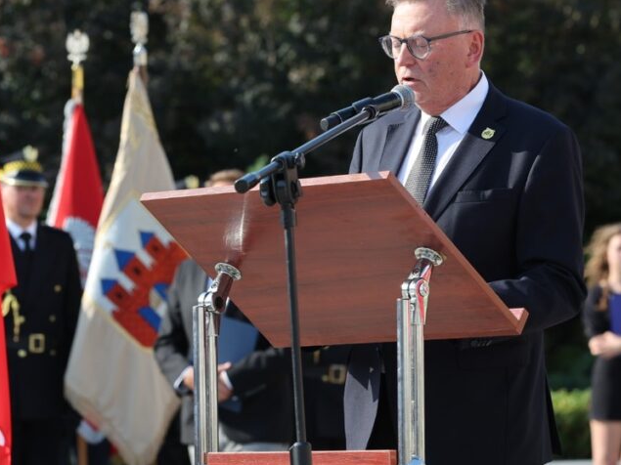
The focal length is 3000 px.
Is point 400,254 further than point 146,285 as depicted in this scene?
No

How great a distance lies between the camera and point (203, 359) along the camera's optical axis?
7739 millimetres

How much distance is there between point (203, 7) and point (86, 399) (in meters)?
13.9

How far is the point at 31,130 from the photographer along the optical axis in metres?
31.0

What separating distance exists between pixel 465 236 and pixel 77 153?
12.4 meters

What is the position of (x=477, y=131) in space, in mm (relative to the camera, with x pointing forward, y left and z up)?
(8488, -473, 286)

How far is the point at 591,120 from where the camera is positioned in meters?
31.4

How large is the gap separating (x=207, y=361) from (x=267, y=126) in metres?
22.7

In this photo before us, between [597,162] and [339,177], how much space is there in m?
24.6

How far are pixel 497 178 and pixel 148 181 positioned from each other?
1122 cm

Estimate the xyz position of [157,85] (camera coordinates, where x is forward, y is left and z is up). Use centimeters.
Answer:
(3092, 157, 152)

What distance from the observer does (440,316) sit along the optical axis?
765cm

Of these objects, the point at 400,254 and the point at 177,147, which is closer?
the point at 400,254

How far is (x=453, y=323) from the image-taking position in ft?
25.1

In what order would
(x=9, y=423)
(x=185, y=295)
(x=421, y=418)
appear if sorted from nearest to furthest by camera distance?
(x=421, y=418)
(x=9, y=423)
(x=185, y=295)

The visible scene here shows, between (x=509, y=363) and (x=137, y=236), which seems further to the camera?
(x=137, y=236)

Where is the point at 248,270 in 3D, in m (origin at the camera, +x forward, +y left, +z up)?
(7.87, 0.16, -0.10)

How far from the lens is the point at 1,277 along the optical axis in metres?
13.4

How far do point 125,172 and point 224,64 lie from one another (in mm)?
11540

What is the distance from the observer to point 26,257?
1728 cm

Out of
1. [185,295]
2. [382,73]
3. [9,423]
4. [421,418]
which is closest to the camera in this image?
[421,418]

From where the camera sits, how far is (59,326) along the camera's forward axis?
1766 cm

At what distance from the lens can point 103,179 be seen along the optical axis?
29694 millimetres
